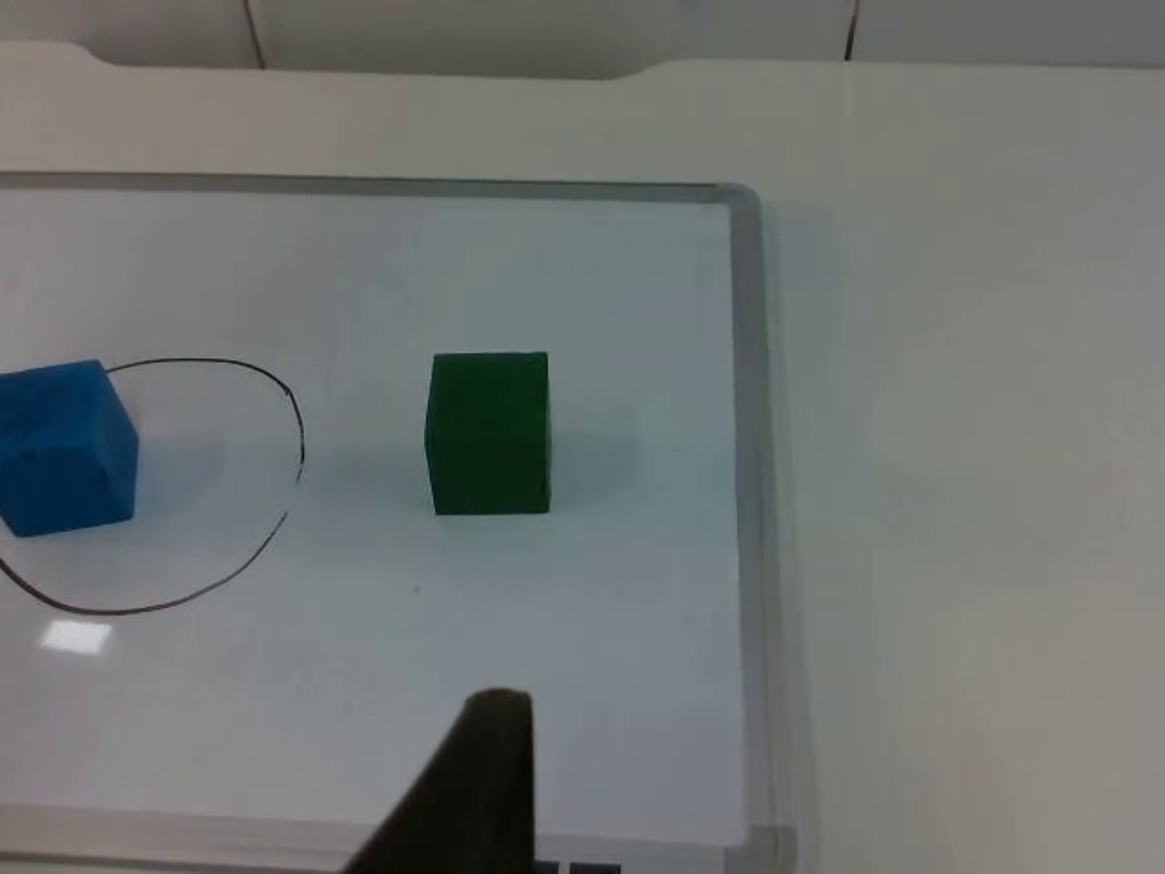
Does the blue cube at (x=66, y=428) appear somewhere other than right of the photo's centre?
yes
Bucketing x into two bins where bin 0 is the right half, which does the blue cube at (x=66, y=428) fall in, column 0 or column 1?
column 1
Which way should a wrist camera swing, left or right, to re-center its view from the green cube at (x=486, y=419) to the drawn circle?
left
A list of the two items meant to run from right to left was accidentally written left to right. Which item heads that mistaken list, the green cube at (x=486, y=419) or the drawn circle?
the drawn circle
